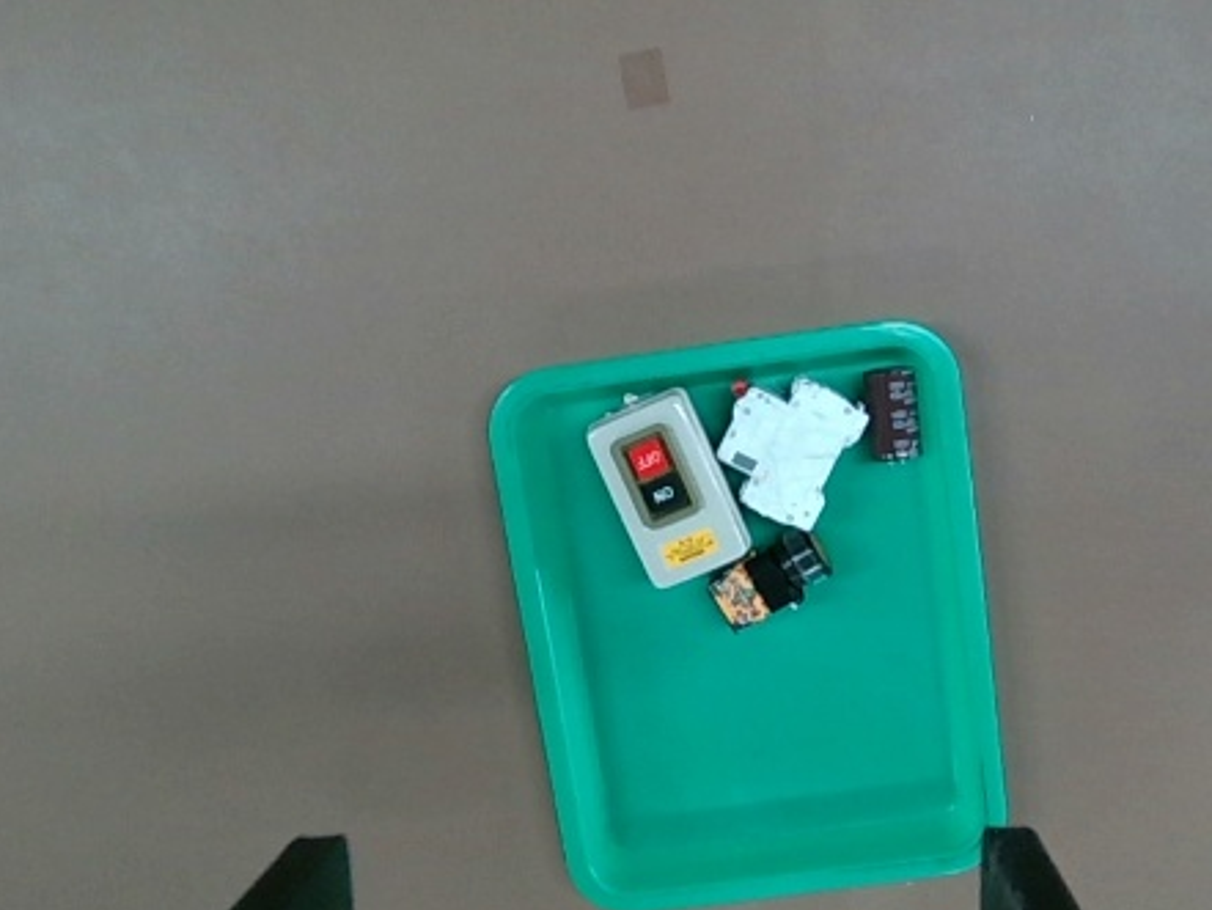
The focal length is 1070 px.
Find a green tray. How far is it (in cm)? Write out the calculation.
Position in the image: (814, 751)
Opposite edges: (715, 344), (792, 891)
Size in pixels = sqrt((792 - 715)^2 + (891 - 344)^2) = 552 px
Physical size ≈ 32.9 cm
Distance = focal length * physical size / size in pixels = 1070 * 32.9 / 552 = 63.8 cm
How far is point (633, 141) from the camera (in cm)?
59.4
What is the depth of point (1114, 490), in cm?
62.6
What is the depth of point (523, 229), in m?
0.60
